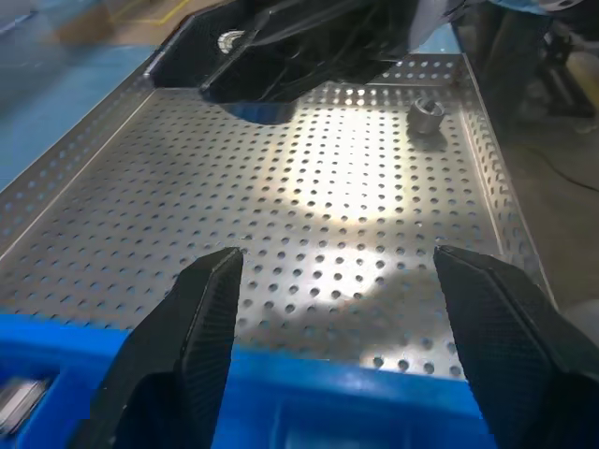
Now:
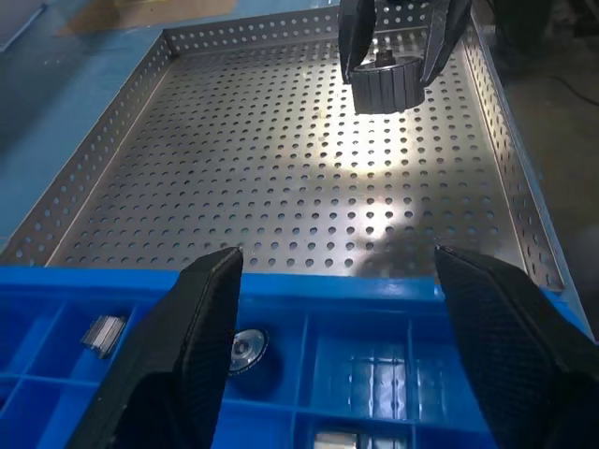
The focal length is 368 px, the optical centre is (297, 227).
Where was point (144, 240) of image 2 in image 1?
[94, 278]
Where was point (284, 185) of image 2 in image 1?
[266, 229]
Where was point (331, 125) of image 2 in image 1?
[322, 173]
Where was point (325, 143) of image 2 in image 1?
[314, 191]
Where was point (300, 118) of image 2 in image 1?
[290, 160]
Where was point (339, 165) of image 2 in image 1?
[328, 216]
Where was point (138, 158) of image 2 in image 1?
[105, 181]
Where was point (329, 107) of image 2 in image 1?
[321, 152]
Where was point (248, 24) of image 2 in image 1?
hidden
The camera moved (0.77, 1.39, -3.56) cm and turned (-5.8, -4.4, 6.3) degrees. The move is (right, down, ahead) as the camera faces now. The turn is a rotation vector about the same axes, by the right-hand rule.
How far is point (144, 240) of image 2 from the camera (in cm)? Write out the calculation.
Match in image 1: (94, 278)
Lens distortion: small
With the camera's turn undone = (94, 278) rotated by (5.8, 4.4, -6.3) degrees = (136, 259)
Shift in y = 259 - 240 = 19 px
Pixels from centre = 259 - 227 = 32 px
Depth = (focal length * move down - pixels from centre * move ahead) / shift = (368 * 1.39 - 32 * (-3.56)) / 19 = (511.52 - (-113.92)) / 19 = 625.44 / 19 = 32.9 cm
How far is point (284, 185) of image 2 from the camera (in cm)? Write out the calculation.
Match in image 1: (266, 229)
Lens distortion: small
With the camera's turn undone = (266, 229) rotated by (5.8, 4.4, -6.3) degrees = (293, 194)
Shift in x = 293 - 284 = 9 px, too small to triangulate
Depth by eye: about 33.2 cm
